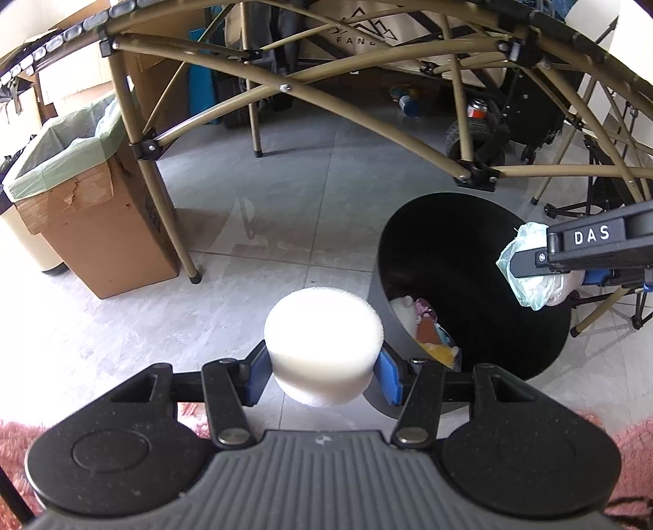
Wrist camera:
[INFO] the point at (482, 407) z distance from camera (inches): 2.6
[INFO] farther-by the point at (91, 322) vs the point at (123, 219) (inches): 3.6
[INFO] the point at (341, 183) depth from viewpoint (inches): 29.1
